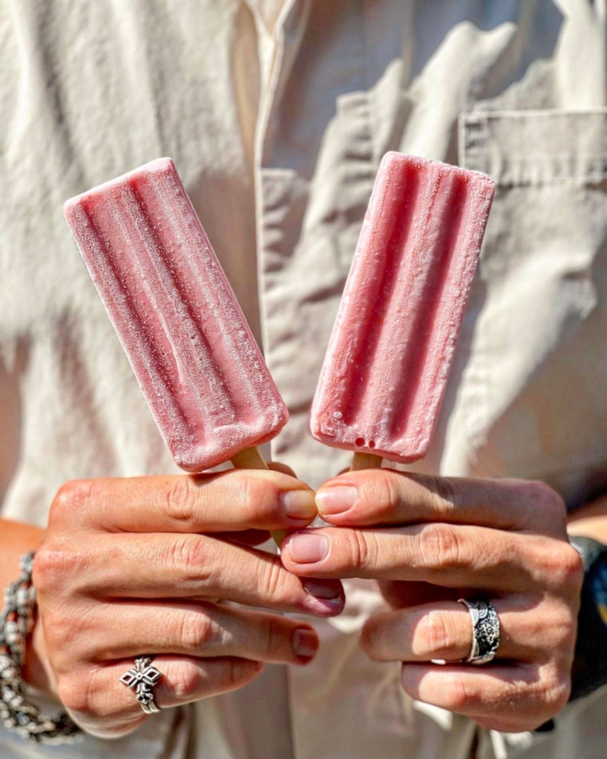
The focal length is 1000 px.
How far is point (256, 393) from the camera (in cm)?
30.0
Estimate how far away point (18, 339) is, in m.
0.348
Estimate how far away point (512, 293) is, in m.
0.365
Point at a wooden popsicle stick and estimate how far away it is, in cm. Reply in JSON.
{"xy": [256, 464], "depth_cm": 31.1}
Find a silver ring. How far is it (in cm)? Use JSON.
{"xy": [482, 630], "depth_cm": 30.8}
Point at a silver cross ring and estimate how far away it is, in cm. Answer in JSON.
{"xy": [142, 682], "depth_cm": 30.7}
